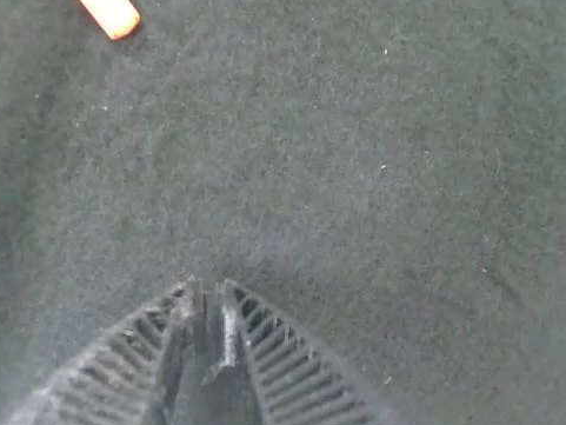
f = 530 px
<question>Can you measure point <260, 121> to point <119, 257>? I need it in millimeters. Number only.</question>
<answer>59</answer>
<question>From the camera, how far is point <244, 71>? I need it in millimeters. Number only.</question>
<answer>162</answer>
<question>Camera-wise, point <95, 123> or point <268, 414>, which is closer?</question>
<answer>point <268, 414></answer>
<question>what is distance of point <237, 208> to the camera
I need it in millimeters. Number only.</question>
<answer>159</answer>
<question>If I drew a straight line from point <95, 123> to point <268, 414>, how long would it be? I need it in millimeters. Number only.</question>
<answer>103</answer>
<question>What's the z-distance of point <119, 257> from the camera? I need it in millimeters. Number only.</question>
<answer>148</answer>
